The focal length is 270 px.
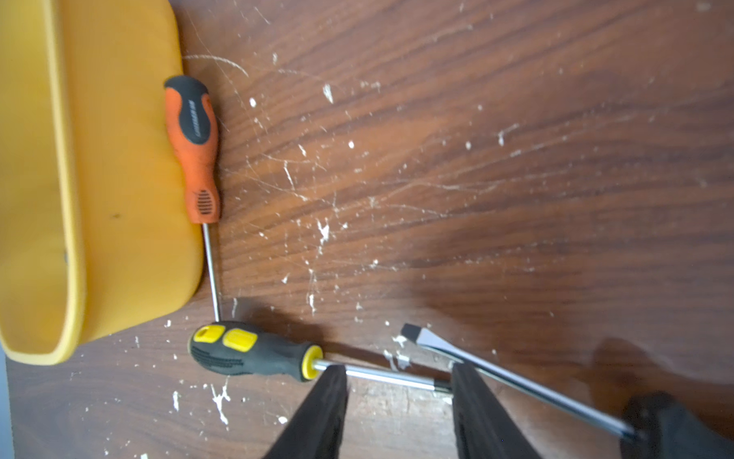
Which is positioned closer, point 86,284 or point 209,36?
point 86,284

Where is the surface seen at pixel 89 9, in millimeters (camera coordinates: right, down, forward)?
(-143, -107, 152)

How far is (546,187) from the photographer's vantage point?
0.319ft

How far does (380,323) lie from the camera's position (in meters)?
0.134

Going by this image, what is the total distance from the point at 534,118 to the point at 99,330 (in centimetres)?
22.5

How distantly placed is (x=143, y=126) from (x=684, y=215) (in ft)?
0.812

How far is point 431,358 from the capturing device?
0.121m

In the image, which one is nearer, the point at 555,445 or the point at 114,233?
the point at 555,445

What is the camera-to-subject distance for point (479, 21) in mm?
108

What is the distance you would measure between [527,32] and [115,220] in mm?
204

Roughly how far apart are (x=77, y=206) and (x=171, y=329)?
128mm

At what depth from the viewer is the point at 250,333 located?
15.7cm

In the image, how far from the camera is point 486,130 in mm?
107

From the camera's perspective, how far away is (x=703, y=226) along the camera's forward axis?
76mm

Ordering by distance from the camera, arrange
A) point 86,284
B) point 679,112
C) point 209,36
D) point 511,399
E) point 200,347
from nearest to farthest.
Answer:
point 679,112 < point 511,399 < point 86,284 < point 200,347 < point 209,36

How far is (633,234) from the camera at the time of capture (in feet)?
0.277

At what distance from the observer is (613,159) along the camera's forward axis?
87mm

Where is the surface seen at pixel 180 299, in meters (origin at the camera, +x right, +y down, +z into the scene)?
(-0.121, 0.043, 0.190)

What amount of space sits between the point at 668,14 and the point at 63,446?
0.619 metres

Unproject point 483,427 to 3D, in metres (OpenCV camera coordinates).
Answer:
(0.029, 0.045, 0.065)

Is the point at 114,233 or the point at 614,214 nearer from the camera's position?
the point at 614,214

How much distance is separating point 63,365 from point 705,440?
0.544m

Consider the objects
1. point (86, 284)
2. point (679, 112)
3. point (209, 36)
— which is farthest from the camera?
point (209, 36)
